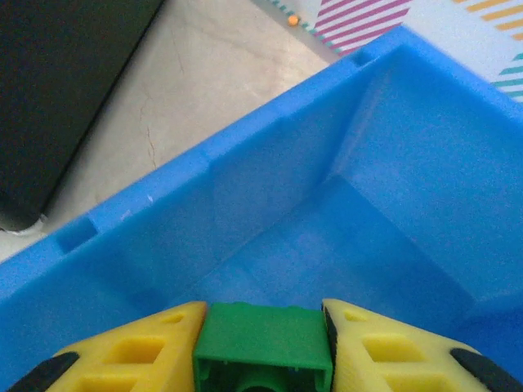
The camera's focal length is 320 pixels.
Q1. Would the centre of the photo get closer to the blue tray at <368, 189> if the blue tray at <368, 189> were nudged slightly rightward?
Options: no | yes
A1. no

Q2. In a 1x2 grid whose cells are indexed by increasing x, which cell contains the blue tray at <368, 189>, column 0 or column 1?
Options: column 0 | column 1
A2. column 1

